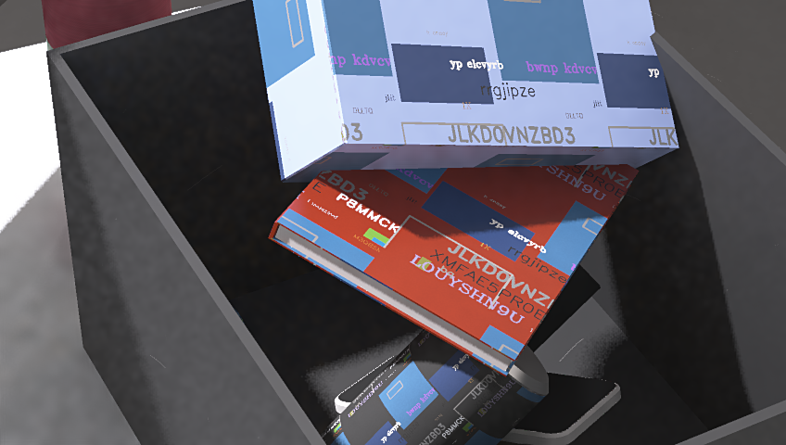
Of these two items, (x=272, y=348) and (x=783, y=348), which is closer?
(x=783, y=348)

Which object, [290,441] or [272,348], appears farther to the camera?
[272,348]

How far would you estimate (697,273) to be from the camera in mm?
1160

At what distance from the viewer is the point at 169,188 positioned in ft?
3.959

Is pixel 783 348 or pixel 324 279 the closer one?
pixel 783 348

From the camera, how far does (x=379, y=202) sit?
1.035 m

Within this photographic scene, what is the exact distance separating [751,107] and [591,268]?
5.695ft

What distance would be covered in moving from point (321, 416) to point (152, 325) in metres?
0.160

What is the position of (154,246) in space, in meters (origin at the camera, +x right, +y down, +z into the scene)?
(-0.118, 0.012, 1.034)

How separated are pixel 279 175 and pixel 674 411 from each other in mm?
271

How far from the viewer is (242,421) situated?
3.238 feet

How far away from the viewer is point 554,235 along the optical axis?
1.062 metres

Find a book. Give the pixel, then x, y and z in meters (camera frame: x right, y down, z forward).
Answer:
(457, 243), at (0.032, 0.010, 1.031)

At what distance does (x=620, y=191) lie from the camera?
111.1 centimetres

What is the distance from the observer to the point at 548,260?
1.046 m

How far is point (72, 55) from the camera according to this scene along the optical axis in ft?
3.663

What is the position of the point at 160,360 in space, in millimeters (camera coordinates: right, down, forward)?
(-122, 72, 1094)

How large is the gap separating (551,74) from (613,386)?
0.166m
